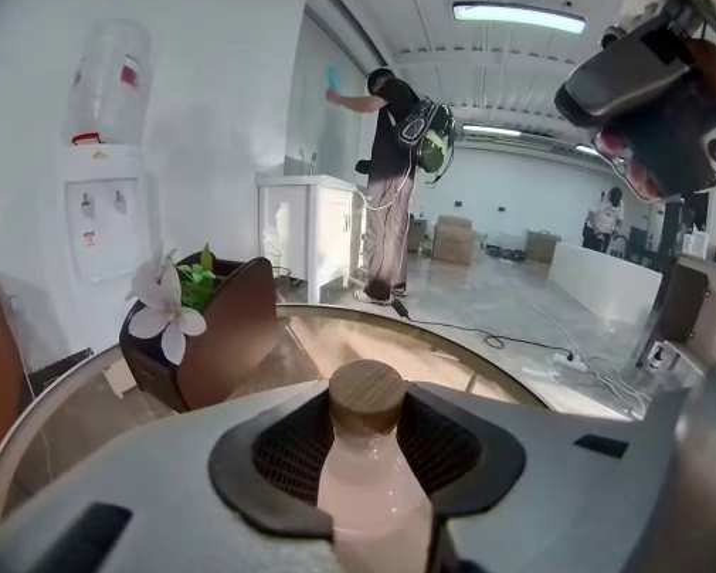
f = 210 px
> distance camera point (511,142)
Give it in centimetres. No need to be exact. Number only.
362
> For this photo, is the round wooden cap @ (369,397) or the white cabinet @ (312,230) closer to the camera?
round wooden cap
> Is point (267,146) at less than 200cm from the camera? Write 1 for yes and 0 for no.
1
> What's the range from the camera to point (491,156)? Give it in centimetres. No need to be exact. Number only.
396
> How far away does point (263,294) sit from the point where this was shot? Give it in centimetres. No need to be exact. Number only.
24
> How far into the scene is point (322,257), counting from the camera? Give it in centimetres. No need to be exact. Number only.
125
